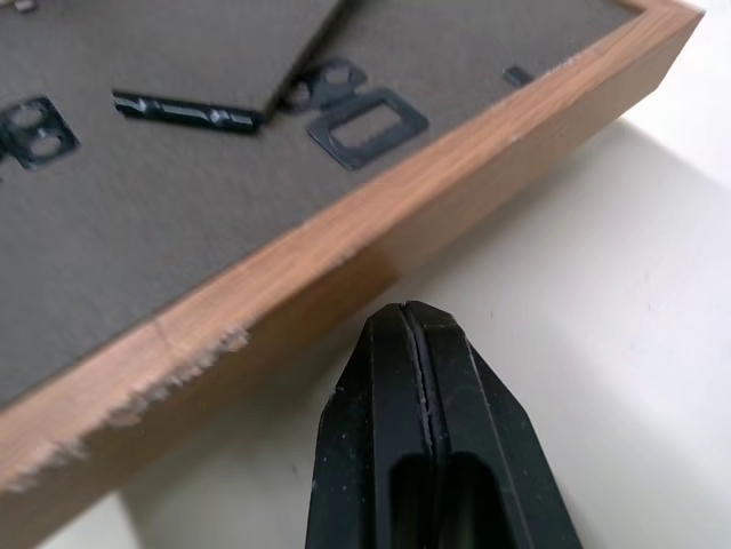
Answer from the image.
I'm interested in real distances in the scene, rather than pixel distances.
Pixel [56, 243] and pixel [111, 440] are 0.04 meters apart.
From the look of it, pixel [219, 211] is 0.09 meters from the camera.
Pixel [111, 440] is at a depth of 0.07 meters.
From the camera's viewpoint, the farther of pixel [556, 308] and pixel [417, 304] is pixel [556, 308].
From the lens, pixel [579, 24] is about 0.11 meters away.
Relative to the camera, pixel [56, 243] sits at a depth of 0.08 meters.
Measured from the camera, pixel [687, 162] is 0.14 meters away.
